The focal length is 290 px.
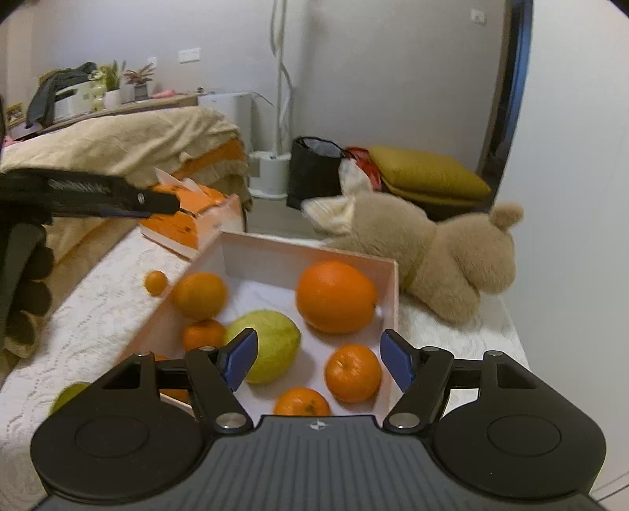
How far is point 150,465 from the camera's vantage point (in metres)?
0.037

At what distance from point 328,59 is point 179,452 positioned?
1.800 metres

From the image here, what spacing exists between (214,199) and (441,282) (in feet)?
0.960

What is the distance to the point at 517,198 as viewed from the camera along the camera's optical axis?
2.100ft

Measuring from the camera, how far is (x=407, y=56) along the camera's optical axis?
130.4cm

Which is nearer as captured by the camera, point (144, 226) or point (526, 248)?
point (144, 226)

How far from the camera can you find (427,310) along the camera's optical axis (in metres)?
0.327

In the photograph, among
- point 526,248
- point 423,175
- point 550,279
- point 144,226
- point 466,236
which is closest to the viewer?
point 466,236

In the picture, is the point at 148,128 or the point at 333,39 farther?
the point at 333,39

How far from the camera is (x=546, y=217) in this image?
0.506 metres

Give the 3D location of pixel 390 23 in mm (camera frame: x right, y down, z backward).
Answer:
(413, -1349, -1197)

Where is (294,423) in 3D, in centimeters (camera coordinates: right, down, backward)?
(-0.5, 3.4, -5.6)

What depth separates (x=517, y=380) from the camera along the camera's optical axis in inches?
2.66

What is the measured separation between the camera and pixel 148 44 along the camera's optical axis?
1.340m

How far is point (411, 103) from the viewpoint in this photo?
147.2 cm

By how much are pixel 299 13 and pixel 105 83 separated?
138.4 cm

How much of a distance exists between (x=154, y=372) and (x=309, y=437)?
0.162 ft

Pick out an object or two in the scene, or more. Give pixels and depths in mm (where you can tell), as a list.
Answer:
- small mandarin (156, 282): 307 mm
- orange tissue box (185, 220): 334 mm
- tan plush toy (440, 252): 293 mm
- green-yellow fruit (271, 346): 218 mm
- green fruit (69, 395)
- pink box (387, 291)
